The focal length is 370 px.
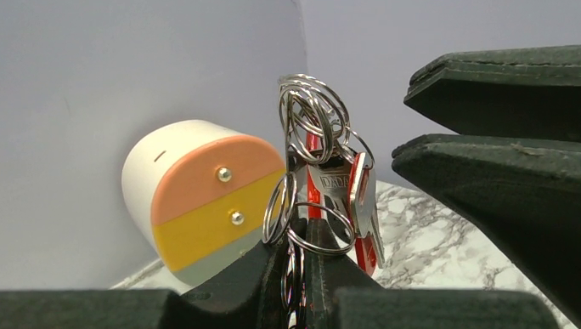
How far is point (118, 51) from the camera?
0.596 meters

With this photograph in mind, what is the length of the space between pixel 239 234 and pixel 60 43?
0.368 meters

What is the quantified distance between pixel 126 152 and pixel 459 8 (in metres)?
0.623

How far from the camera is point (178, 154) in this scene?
1.700 ft

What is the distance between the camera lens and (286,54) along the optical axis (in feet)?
2.819

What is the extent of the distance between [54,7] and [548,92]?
2.027 ft

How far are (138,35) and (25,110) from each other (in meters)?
0.199

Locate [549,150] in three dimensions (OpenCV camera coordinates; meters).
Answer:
(0.047, -0.002, 0.063)

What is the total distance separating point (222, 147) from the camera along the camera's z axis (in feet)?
1.726

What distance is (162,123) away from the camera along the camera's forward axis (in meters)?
0.677

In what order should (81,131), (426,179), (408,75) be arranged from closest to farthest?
(426,179) < (81,131) < (408,75)

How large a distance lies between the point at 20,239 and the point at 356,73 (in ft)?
2.248

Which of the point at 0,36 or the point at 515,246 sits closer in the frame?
the point at 515,246

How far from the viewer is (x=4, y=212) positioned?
21.20 inches

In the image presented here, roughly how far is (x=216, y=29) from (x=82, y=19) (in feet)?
0.753

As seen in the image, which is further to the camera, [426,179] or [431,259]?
[431,259]

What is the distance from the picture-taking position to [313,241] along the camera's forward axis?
4.46 inches

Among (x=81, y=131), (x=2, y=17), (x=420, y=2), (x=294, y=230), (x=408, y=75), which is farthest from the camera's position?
(x=408, y=75)

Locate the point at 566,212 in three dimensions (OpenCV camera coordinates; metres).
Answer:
(0.056, 0.010, 0.070)

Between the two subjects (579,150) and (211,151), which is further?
(211,151)

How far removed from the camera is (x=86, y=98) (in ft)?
1.898

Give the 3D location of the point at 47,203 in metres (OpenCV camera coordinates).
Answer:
(-0.364, 0.060, 0.573)

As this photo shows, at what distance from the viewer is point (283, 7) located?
0.820 meters
